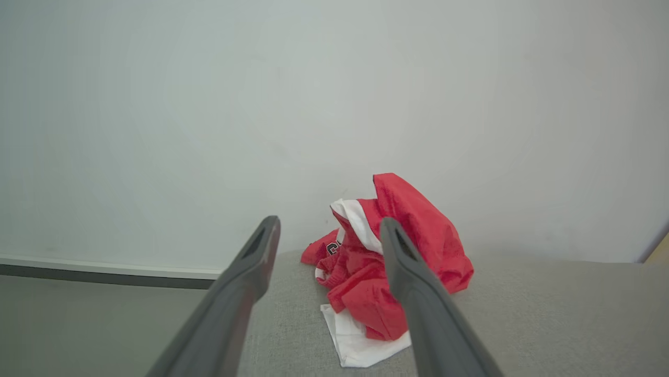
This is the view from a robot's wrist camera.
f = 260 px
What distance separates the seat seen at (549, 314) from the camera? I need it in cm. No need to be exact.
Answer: 32 cm
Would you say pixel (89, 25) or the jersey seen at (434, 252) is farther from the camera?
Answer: Pixel (89, 25)
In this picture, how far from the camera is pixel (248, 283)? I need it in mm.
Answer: 82 mm
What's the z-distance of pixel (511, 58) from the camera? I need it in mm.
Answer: 531 mm
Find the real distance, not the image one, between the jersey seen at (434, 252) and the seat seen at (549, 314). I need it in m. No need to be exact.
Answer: 0.22 m
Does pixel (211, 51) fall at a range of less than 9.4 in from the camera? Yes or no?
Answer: No
